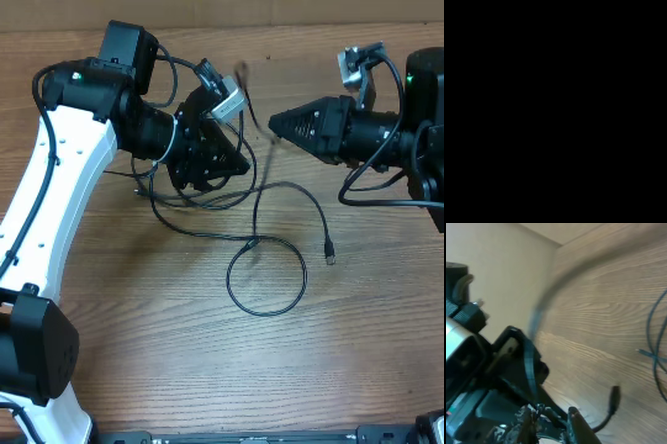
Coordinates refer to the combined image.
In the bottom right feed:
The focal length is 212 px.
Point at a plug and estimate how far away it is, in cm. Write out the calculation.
Location: (614, 398)
Edges: (614, 414), (615, 386)
Size in the image = sqrt((615 - 614)^2 + (414 - 386)^2) = 28 px
True size: about 5.8 cm
Distance from the camera = focal length * true size / size in the image = 212 * 5.8 / 28 = 43.9 cm
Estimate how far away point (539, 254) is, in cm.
92.7
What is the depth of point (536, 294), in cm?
96.0
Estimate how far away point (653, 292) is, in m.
0.426
